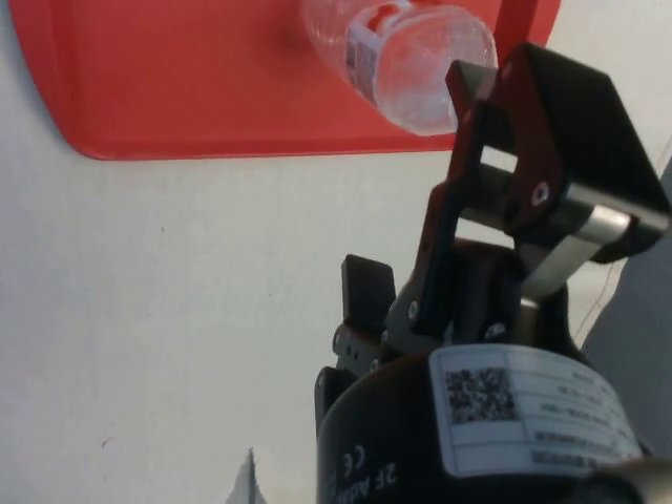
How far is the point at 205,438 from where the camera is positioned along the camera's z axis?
67.9 cm

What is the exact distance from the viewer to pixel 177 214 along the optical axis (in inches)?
20.60

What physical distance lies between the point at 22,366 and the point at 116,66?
0.277 meters

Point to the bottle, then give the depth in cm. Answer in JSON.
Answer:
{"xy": [408, 53], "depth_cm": 33.2}

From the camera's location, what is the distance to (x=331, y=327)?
0.652 meters

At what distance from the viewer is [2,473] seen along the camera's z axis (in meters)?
0.611

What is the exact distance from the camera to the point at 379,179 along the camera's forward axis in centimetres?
57.3

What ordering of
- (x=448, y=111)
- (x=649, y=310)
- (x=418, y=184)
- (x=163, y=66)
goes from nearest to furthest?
(x=448, y=111) → (x=163, y=66) → (x=418, y=184) → (x=649, y=310)

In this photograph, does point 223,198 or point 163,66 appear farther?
point 223,198

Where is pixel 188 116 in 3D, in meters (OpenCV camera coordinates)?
(-0.112, -0.110, 0.479)

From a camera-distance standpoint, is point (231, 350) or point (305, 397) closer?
point (231, 350)

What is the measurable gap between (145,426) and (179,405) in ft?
0.129

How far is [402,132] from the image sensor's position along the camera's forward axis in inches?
21.73

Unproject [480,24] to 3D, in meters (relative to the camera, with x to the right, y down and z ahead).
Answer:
(0.074, -0.123, 0.332)

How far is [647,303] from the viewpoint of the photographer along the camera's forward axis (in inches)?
52.91

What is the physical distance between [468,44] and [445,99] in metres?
0.029

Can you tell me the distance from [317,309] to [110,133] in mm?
261

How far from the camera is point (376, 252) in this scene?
61.7 cm
